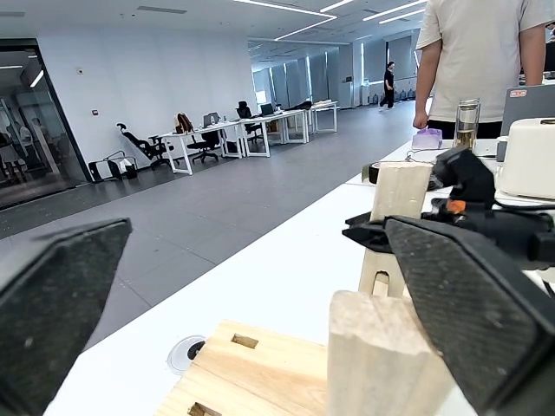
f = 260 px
Q: Which is the more distant of point x=225, y=285 and point x=298, y=346? Return JSON.
A: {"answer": "point x=225, y=285"}
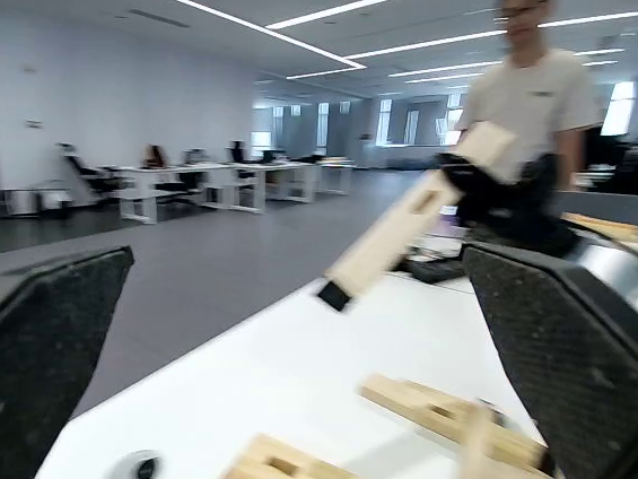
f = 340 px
Q: Which is the more distant of point x=462, y=306 and point x=611, y=429? Return JSON.
A: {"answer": "point x=462, y=306"}
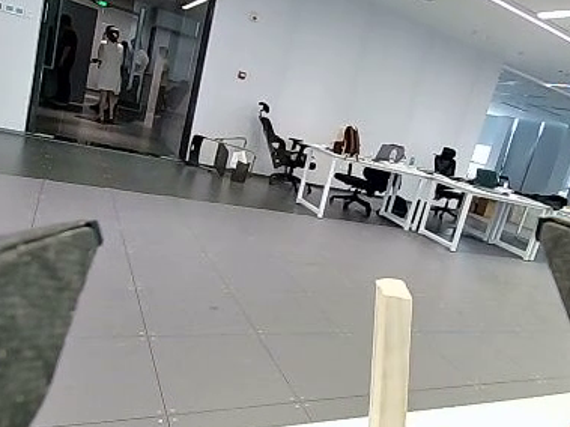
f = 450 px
Q: Which is the more distant of point x=181, y=352 and point x=84, y=235? Return JSON.
A: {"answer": "point x=181, y=352"}
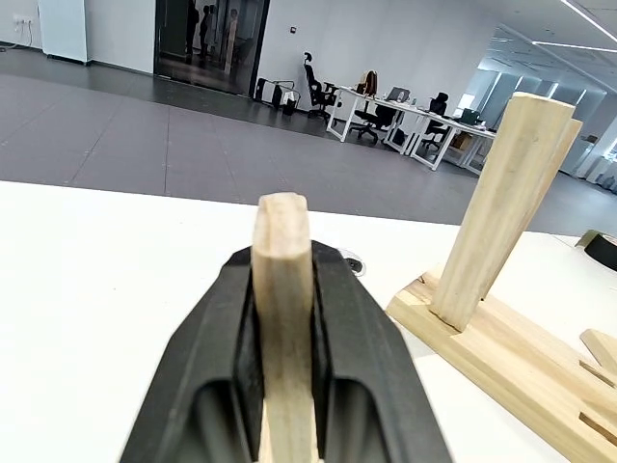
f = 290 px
Q: Which is the more distant of point x=281, y=342 and point x=92, y=287? Return JSON.
A: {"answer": "point x=92, y=287"}
